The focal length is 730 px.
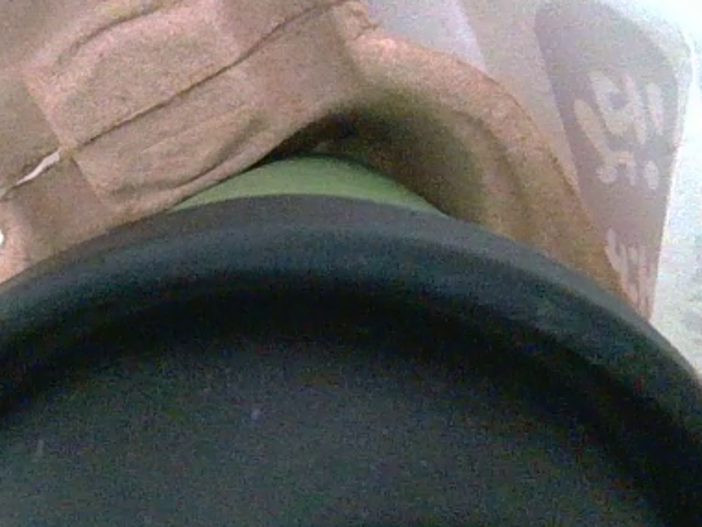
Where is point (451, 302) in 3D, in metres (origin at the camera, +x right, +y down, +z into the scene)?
(0.008, 0.003, 0.060)

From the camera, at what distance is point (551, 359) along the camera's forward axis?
6.5 centimetres

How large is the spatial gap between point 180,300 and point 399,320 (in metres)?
0.02

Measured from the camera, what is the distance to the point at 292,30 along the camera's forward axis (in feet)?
0.46

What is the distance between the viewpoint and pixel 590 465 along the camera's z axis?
6.1 cm

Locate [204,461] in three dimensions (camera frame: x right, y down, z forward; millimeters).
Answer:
(-11, 14, 51)

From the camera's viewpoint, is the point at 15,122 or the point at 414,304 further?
the point at 15,122

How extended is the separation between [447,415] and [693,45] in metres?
0.12

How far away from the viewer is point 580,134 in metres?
0.16

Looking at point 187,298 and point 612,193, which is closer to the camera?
point 187,298

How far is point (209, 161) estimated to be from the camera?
5.82 inches

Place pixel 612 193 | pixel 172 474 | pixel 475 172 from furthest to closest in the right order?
1. pixel 612 193
2. pixel 475 172
3. pixel 172 474

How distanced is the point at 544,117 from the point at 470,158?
0.084 feet

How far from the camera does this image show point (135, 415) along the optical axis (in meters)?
0.06

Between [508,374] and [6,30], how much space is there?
13.2 centimetres

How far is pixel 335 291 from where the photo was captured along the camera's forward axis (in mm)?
60

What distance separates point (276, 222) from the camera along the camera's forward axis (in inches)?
2.37
